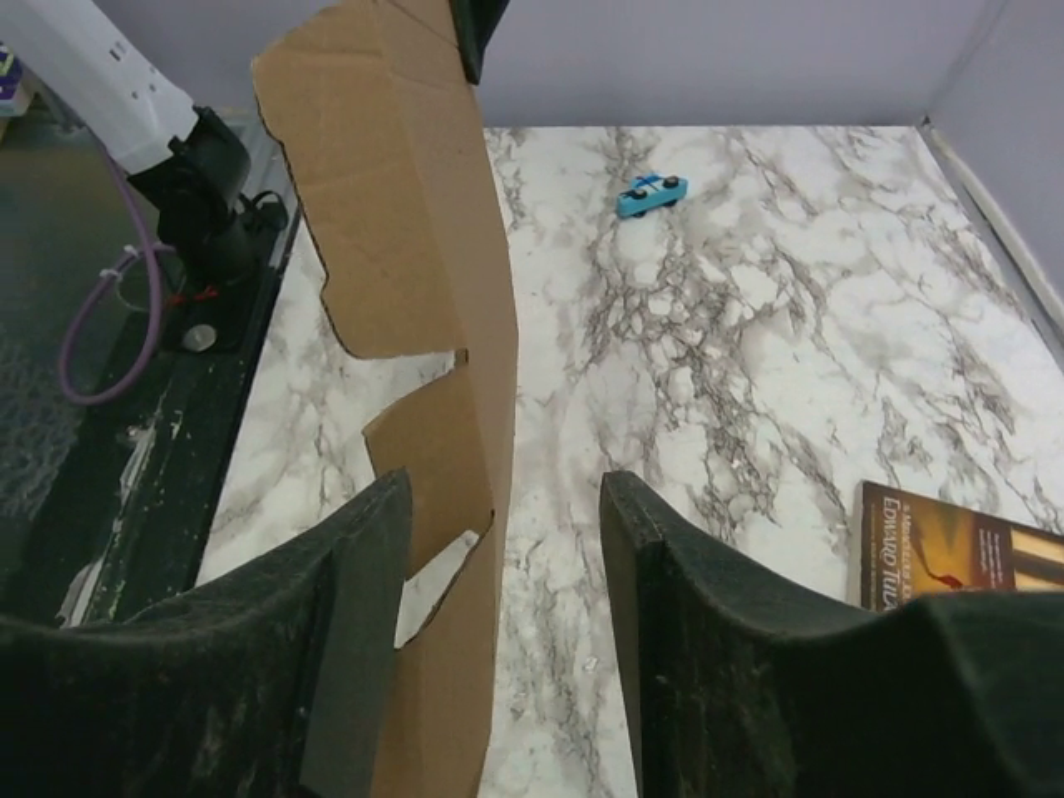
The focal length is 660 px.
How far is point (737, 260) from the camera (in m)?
0.643
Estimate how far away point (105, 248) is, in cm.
65.2
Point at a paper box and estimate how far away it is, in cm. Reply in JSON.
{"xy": [368, 100], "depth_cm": 13.5}
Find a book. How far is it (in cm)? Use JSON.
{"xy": [925, 544], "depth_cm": 45.5}
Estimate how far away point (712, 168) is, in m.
0.728
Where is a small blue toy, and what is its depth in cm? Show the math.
Pixel: (649, 192)
Endpoints: (619, 196), (684, 196)
Size in the image = 684 - 619 = 65 px
True size: about 7.1 cm
Distance from the camera = focal length * true size / size in the image = 660 * 7.1 / 65 = 72.1 cm
